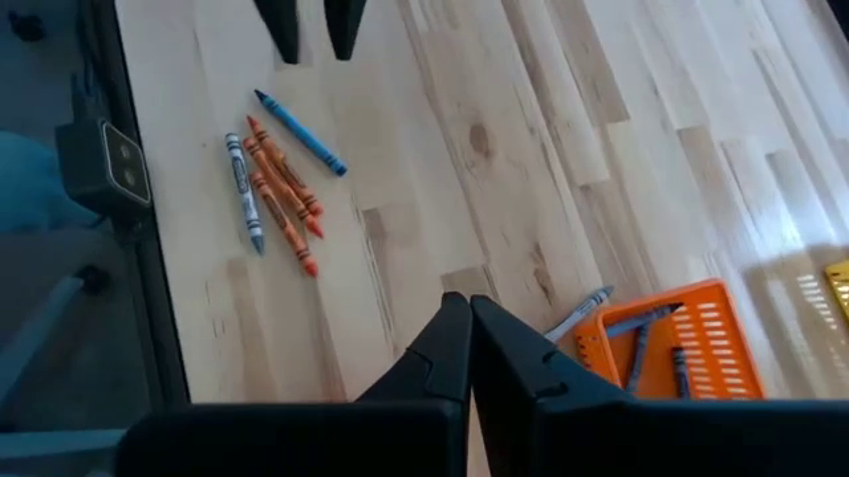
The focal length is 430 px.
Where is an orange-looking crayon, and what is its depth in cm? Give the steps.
Location: (258, 178)
Endpoints: (254, 173), (317, 276)
Span in the image = √((317 - 254)² + (276 - 173)²) = 121 px
True span ≈ 8.7 cm
Distance = focal length × true span / span in the image = 430 × 8.7 / 121 = 30.9 cm
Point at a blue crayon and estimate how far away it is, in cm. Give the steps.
Location: (305, 137)
Endpoints: (255, 90), (345, 173)
Span in the image = √((345 - 255)² + (173 - 90)²) = 122 px
True span ≈ 9.2 cm
Distance = focal length × true span / span in the image = 430 × 9.2 / 122 = 32.4 cm
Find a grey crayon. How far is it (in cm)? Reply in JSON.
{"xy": [234, 145], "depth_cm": 31.0}
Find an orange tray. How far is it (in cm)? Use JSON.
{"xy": [699, 329], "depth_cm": 33.4}
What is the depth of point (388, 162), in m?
0.341
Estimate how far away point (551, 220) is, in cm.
36.0
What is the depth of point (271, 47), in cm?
34.2
